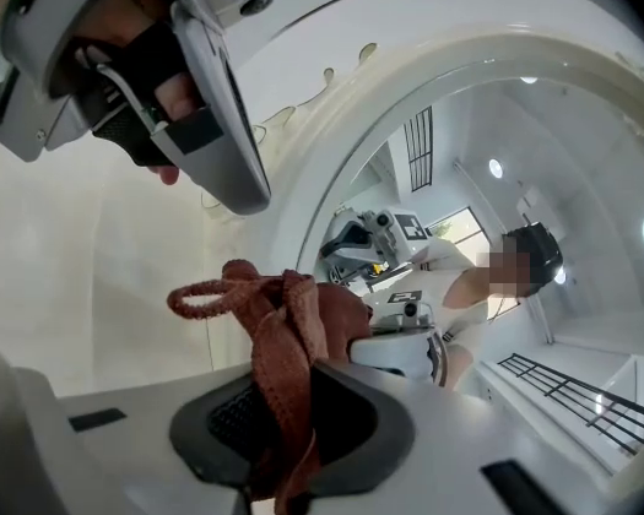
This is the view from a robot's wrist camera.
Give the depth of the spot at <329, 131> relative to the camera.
Roughly 5.9 inches from the viewpoint.

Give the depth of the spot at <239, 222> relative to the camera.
Roughly 7.2 inches from the viewpoint.

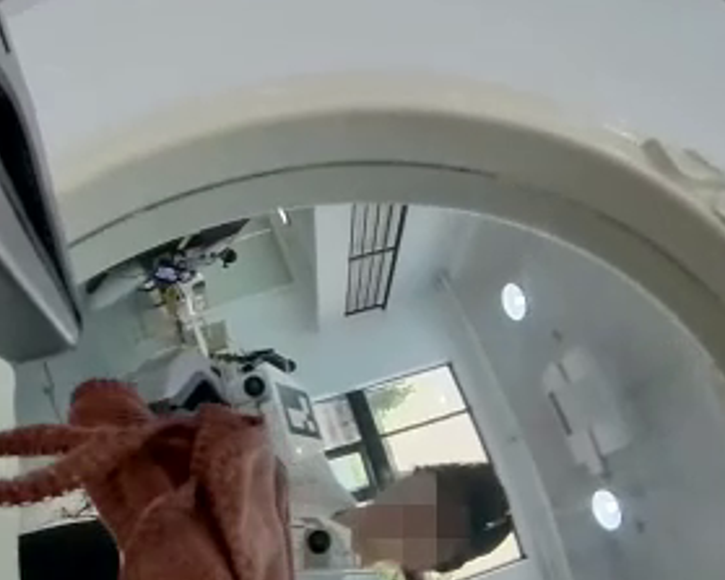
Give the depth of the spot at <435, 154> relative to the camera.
Roughly 8.4 inches from the viewpoint.

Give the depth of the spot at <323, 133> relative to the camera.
Roughly 8.1 inches from the viewpoint.

